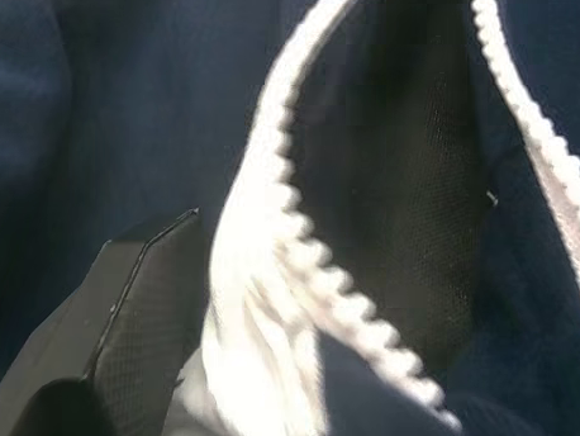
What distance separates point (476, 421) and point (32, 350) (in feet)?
0.185

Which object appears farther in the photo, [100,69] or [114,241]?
[100,69]

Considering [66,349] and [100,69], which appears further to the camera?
[100,69]

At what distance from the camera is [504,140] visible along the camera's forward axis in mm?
83

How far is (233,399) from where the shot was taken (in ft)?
0.243

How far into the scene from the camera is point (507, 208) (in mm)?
82

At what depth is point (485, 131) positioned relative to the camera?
0.088m

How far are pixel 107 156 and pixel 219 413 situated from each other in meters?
0.059

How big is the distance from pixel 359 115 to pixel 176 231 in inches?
1.56

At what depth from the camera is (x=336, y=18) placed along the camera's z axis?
0.273 feet

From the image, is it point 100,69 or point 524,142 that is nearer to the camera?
point 524,142

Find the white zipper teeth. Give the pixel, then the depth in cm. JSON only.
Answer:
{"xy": [281, 250], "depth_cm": 6.8}

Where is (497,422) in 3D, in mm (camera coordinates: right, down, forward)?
(26, 26, 63)

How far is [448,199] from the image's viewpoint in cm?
9.3

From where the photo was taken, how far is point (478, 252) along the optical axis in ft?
0.295

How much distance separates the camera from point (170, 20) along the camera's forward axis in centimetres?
11.3

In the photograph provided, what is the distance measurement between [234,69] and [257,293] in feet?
0.179

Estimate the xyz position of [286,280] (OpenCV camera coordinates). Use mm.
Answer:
(0, 8, 69)
